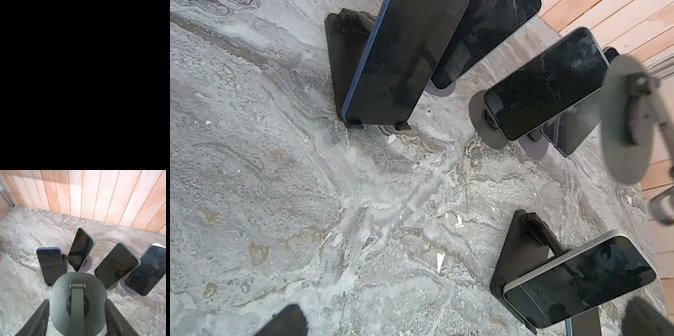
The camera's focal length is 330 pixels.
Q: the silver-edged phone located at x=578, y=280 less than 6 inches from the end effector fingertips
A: no
